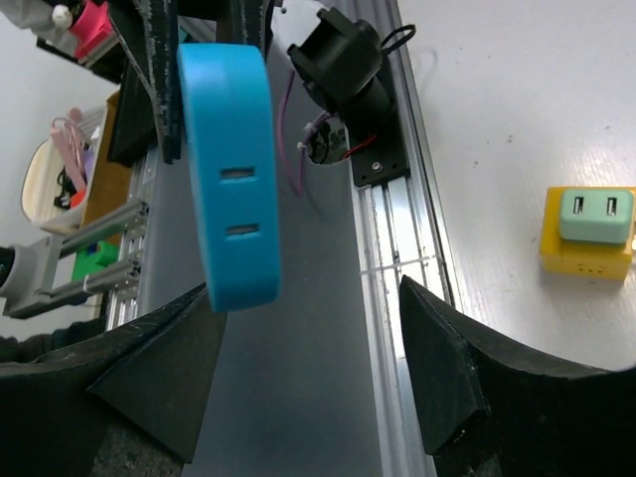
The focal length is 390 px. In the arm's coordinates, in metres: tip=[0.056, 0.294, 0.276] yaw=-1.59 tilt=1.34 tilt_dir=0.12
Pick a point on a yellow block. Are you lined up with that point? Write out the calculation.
Yellow block: pixel (585, 253)
Going straight down, the gripper lands at: (477, 358)
Error right in the image ≈ 0.100 m
Error up in the image ≈ 0.062 m
Image right, in the arm's axes = (cos(yaw), sin(yaw)) = (cos(-1.59), sin(-1.59)) = (-0.019, -1.000)
Image up, in the arm's axes = (-sin(yaw), cos(yaw)) = (1.000, -0.019)
Move = error right · image right + error up · image up = 0.100 · (-0.019, -1.000) + 0.062 · (1.000, -0.019) = (0.060, -0.101) m
Goal = tip + move = (0.056, 0.294) + (0.060, -0.101) = (0.116, 0.193) m
Length of the move = √(0.060² + (-0.101)²) = 0.117 m
Lined up (within 0.02 m)? 0.117 ≥ 0.02, so no
